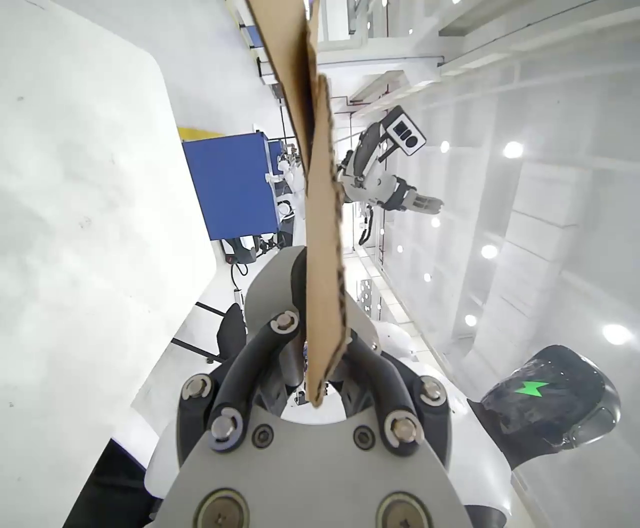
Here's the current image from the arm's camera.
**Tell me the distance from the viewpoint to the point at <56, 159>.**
It's 0.29 m away.

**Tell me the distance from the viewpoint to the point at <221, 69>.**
It's 3.21 m away.

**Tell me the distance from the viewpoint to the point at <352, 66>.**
It's 5.25 m away.

